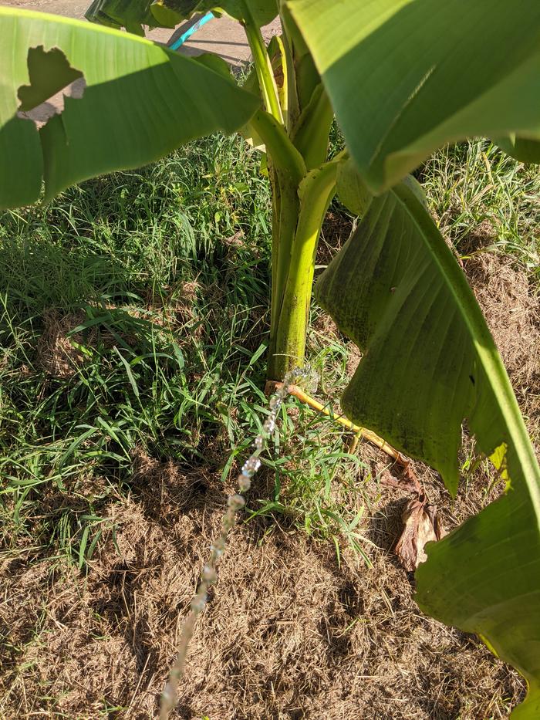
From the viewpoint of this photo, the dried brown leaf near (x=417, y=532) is 1.97m away.
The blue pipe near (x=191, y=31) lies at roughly 3.08m from the camera.
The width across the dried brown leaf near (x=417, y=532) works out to 0.09m.
